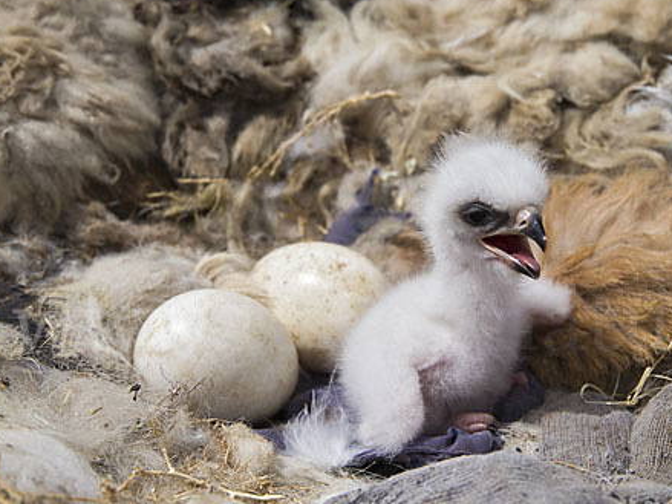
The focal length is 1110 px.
> Estimate depth: the speckled egg at <219, 354>. In centimetres, please. Just the number.
46.7
> Is the breadth of the speckled egg at <219, 354> smaller than 10 centimetres?
Yes.
> Seen from the camera, which is farther off, the white wool clump at <502, 37> or the white downy chick?
white wool clump
> What's the distance between the speckled egg at <219, 354> and the white wool clump at <502, 37>? In centimetres, please. Just the number.
25.2
